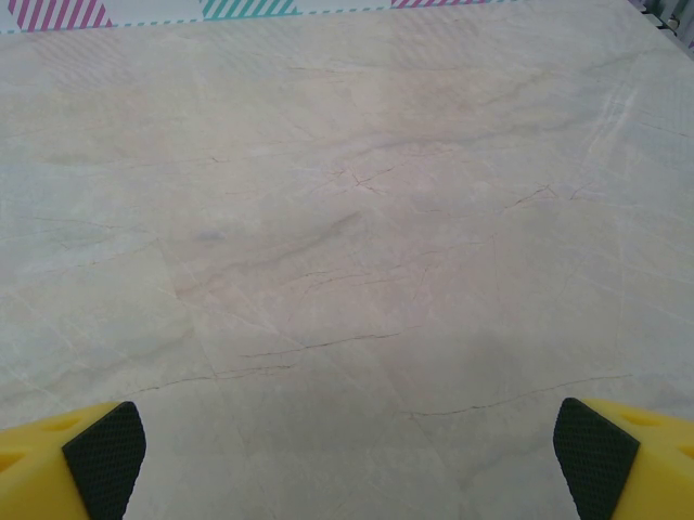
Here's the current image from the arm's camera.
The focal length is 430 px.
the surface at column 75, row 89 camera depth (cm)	31.3
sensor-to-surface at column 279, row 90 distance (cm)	29.9
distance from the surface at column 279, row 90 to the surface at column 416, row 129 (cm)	10.4
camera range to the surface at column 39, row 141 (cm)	27.3
